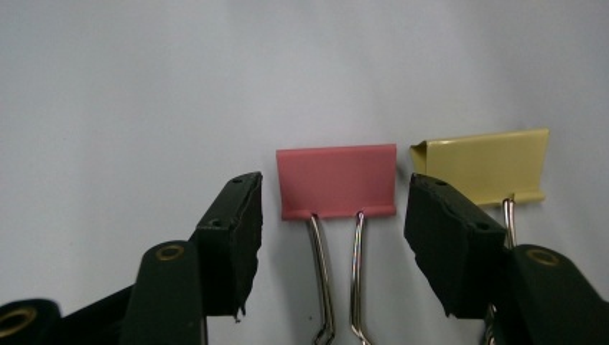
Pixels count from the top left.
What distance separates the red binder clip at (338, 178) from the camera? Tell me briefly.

Roughly 3.9 inches.

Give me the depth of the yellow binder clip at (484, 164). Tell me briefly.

3.8 inches from the camera.

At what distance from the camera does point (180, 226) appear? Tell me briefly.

I'd estimate 4.8 inches.

